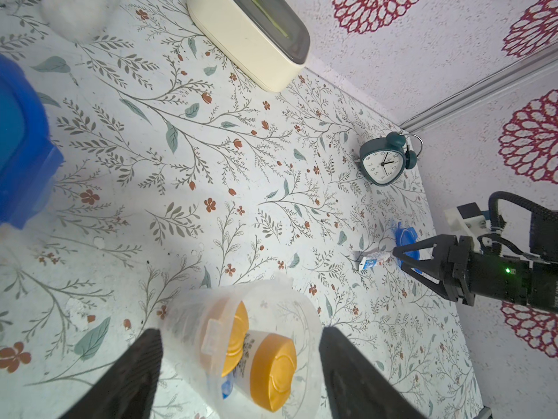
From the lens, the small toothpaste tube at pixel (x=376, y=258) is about 446 millimeters away.
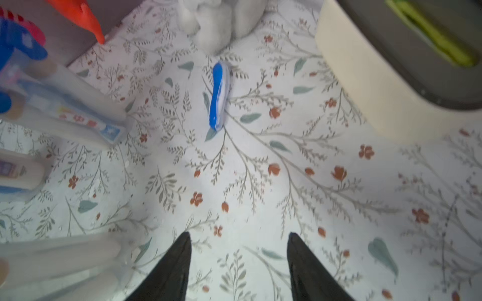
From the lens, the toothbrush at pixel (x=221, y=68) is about 251 millimeters away.
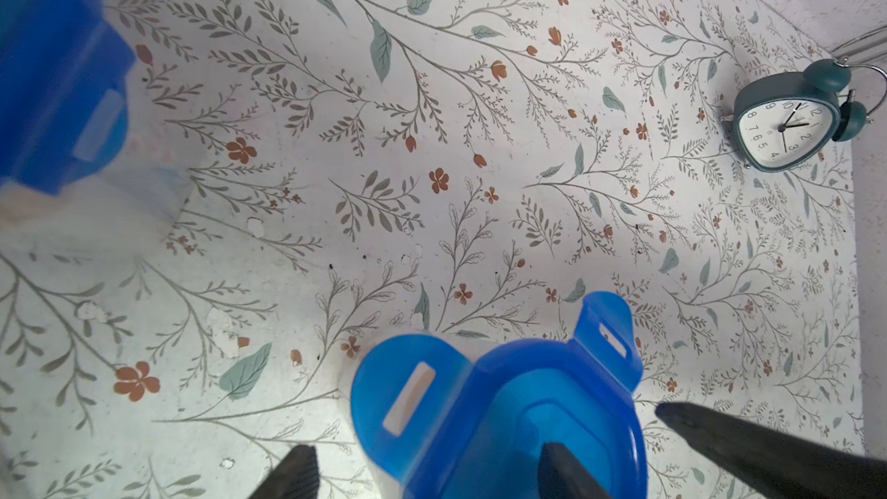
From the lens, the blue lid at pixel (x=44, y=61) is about 67 millimeters away.
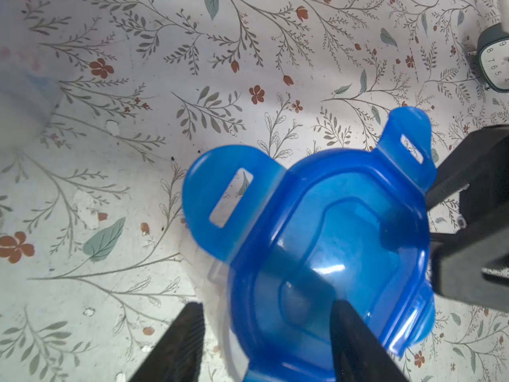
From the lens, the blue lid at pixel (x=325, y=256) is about 90 millimeters away.
